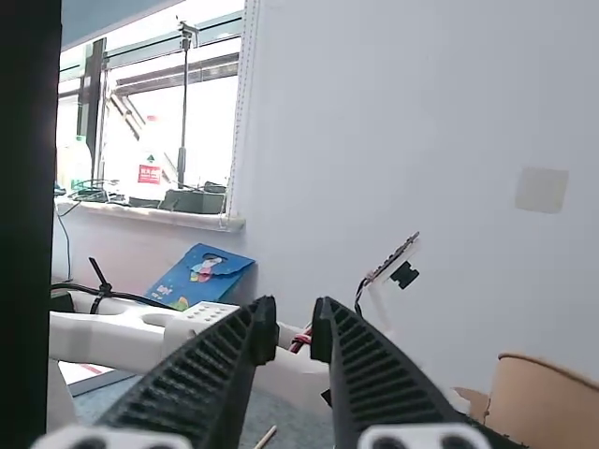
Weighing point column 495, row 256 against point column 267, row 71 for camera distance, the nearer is point column 495, row 256.
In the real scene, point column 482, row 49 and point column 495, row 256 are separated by 31.4 cm, point to point.
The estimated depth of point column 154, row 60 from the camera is 151.2 cm.
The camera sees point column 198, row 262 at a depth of 103.4 cm.
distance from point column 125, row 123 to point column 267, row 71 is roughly 92.8 cm
